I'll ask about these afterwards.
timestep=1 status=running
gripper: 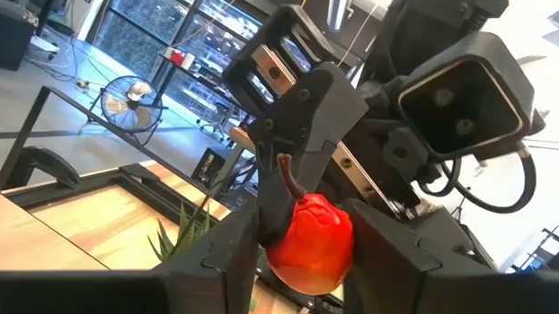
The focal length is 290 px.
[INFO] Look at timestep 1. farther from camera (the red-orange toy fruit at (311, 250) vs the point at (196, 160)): point at (196, 160)
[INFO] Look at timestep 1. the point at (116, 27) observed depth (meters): 4.42
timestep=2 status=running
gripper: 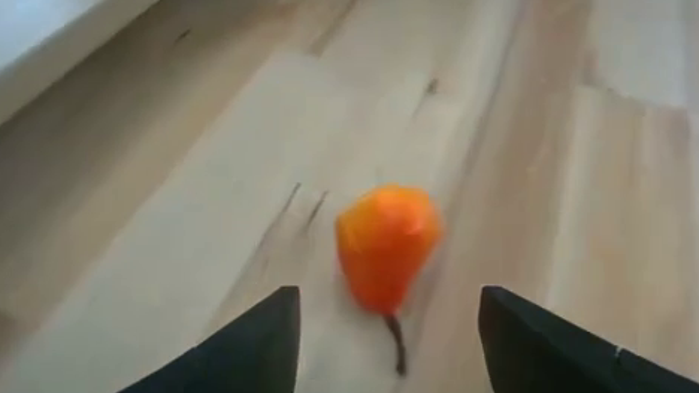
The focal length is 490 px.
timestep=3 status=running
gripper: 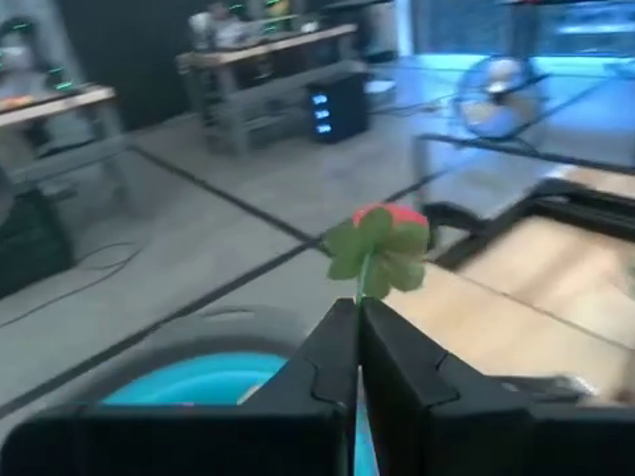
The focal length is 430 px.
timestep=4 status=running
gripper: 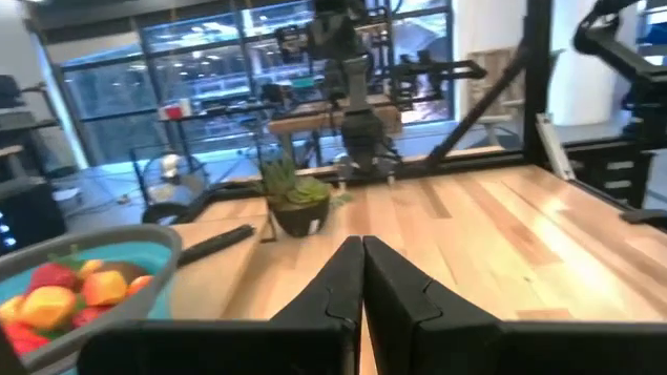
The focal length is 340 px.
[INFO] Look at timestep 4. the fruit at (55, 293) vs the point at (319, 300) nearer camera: point at (319, 300)
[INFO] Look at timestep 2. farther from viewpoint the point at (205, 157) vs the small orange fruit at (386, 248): point at (205, 157)
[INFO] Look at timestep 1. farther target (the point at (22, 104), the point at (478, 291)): point at (22, 104)
